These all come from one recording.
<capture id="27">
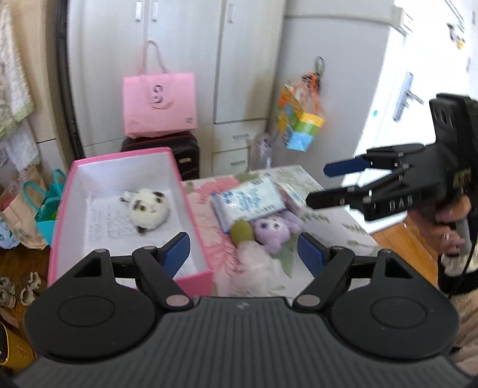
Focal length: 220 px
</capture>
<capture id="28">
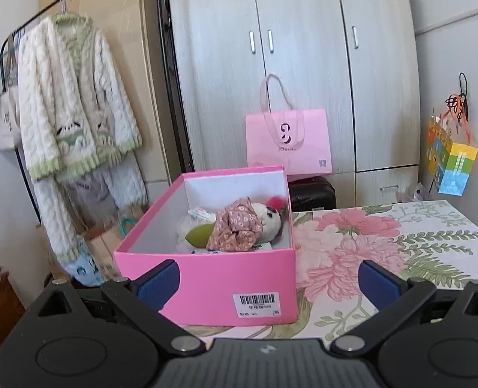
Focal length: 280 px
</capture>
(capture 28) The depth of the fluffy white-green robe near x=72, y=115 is 85.5 cm.
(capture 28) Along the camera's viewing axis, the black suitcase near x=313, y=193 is 99.4 cm out.
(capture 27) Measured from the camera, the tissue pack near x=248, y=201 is 41.8 cm away.
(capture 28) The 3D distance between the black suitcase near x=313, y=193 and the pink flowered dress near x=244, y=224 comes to 66.6 cm.
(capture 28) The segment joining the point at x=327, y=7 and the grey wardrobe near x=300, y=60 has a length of 27.1 cm.
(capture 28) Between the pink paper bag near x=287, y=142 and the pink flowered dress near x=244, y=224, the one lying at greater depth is the pink paper bag.
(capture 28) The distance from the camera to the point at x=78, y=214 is 144.8 cm.
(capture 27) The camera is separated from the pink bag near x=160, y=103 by 84.3 cm.
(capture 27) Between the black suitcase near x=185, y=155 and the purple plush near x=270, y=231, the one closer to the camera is the purple plush.
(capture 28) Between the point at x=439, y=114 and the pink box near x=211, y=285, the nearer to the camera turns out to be the pink box near x=211, y=285.
